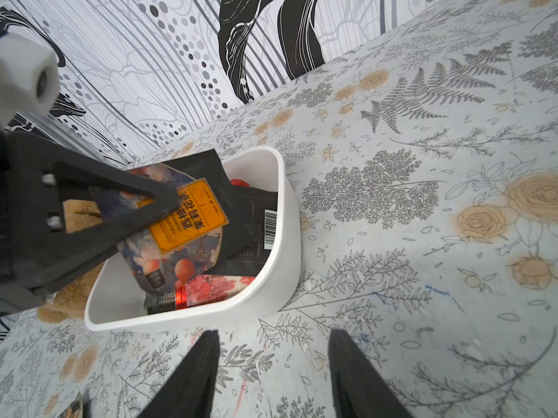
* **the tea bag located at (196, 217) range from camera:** 168 millimetres
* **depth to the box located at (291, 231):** 191 millimetres
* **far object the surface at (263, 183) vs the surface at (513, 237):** The surface at (263, 183)
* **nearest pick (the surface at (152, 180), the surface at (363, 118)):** The surface at (152, 180)
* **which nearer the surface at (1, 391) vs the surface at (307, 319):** The surface at (307, 319)
